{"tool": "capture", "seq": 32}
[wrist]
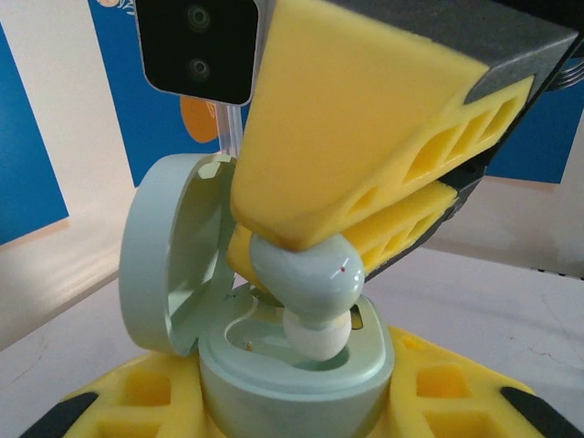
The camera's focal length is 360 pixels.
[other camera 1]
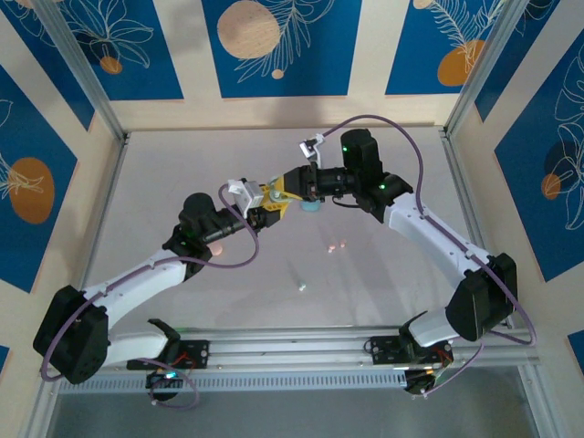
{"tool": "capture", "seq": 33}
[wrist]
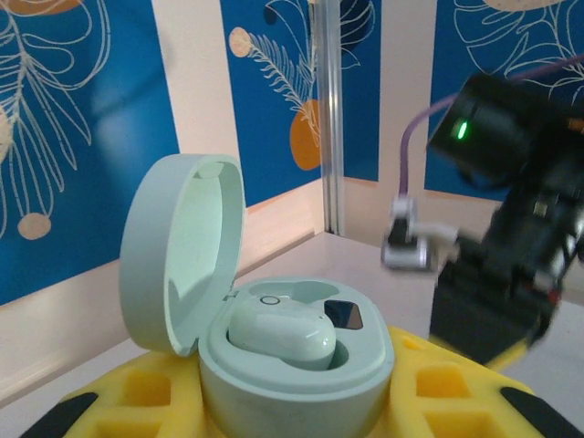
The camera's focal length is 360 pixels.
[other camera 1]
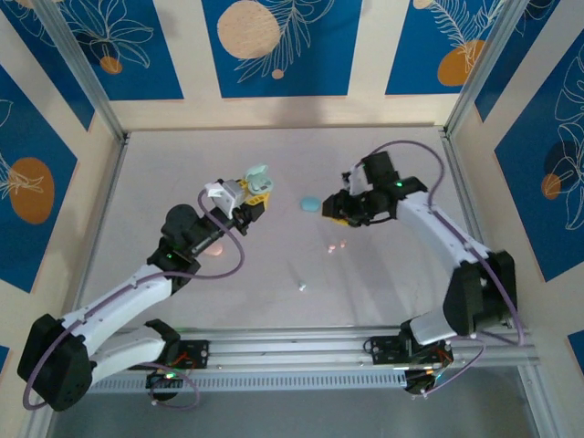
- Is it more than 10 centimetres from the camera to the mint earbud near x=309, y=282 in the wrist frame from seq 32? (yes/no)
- no
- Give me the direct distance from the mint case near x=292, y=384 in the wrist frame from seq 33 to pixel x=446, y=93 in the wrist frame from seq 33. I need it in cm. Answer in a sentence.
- The mint case near x=292, y=384 in the wrist frame from seq 33 and pixel x=446, y=93 in the wrist frame from seq 33 sit about 74 centimetres from each other.
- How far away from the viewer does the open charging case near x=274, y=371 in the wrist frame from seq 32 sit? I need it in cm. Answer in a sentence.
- The depth of the open charging case near x=274, y=371 in the wrist frame from seq 32 is 6 centimetres.
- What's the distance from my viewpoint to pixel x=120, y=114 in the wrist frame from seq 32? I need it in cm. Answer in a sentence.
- By my estimate, pixel x=120, y=114 in the wrist frame from seq 32 is 59 centimetres from the camera.
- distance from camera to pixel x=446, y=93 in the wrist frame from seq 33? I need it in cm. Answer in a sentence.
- The distance from the camera to pixel x=446, y=93 in the wrist frame from seq 33 is 68 centimetres.
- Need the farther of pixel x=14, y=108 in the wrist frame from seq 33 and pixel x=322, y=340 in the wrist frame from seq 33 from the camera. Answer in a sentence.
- Of the two, pixel x=14, y=108 in the wrist frame from seq 33 and pixel x=322, y=340 in the wrist frame from seq 33, the farther is pixel x=14, y=108 in the wrist frame from seq 33.
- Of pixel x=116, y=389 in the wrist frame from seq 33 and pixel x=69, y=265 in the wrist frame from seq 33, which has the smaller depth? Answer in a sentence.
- Looking at pixel x=116, y=389 in the wrist frame from seq 33 and pixel x=69, y=265 in the wrist frame from seq 33, what sits nearer the lens is pixel x=116, y=389 in the wrist frame from seq 33.
